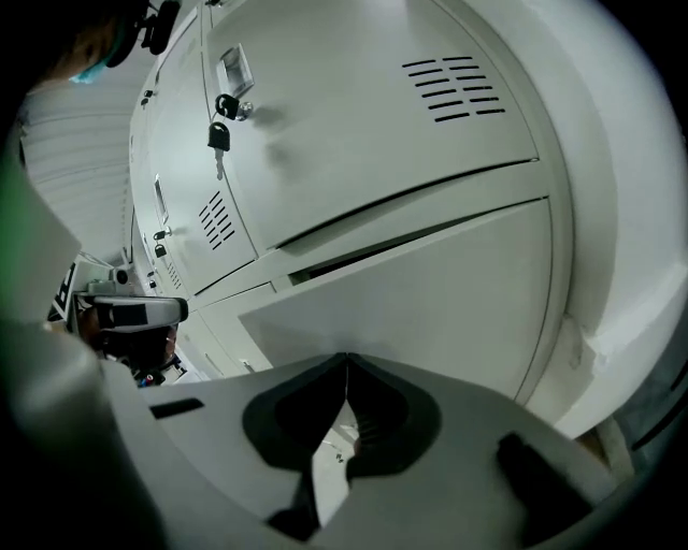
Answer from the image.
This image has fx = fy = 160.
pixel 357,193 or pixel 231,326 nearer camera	Pixel 357,193
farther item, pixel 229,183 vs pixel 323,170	Pixel 229,183
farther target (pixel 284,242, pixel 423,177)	Pixel 284,242
